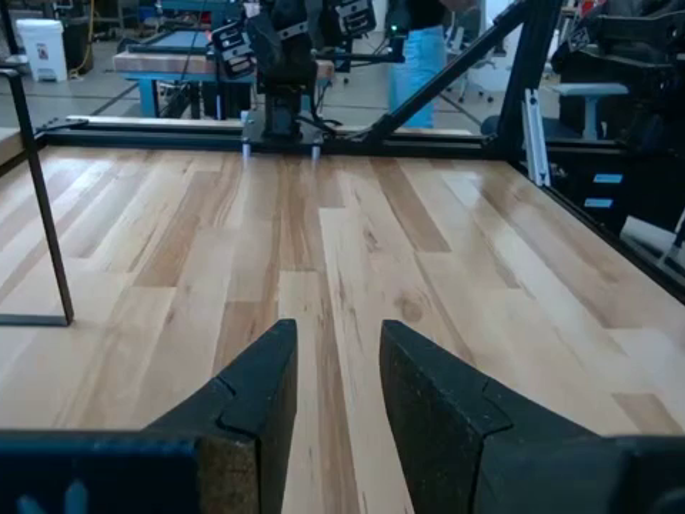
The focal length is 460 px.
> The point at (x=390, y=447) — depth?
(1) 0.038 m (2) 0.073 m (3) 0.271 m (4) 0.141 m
3
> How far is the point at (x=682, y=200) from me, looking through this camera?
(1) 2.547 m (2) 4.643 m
1
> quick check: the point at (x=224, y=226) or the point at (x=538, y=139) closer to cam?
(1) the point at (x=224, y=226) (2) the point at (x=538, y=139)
1
